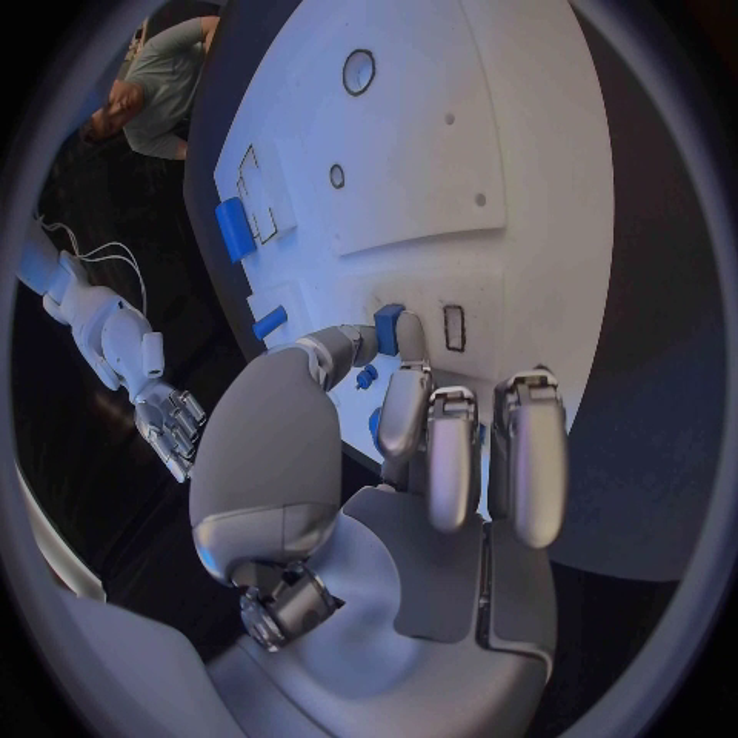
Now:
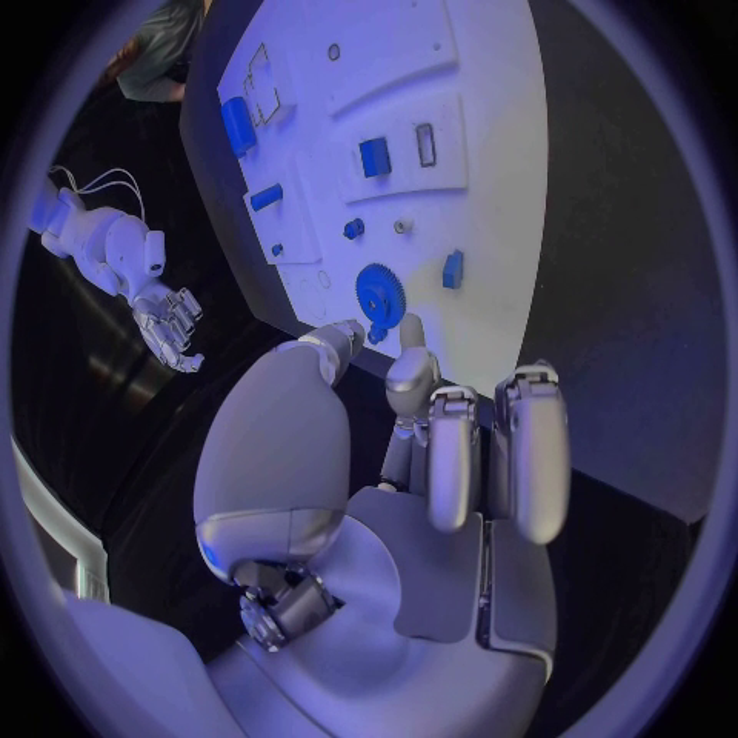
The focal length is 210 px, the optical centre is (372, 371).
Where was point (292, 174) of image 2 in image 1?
[297, 299]
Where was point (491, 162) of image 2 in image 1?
[529, 353]
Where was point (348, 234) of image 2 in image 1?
[360, 387]
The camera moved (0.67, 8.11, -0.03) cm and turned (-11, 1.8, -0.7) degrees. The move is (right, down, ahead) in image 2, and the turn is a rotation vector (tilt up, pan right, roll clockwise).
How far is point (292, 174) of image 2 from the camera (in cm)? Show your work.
Same point in image 1: (297, 299)
Lens distortion: too large to triangulate
Depth ≈ 18.3 cm
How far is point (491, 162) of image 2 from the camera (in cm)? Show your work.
Same point in image 1: (529, 353)
Lens distortion: too large to triangulate
Depth ≈ 9.4 cm
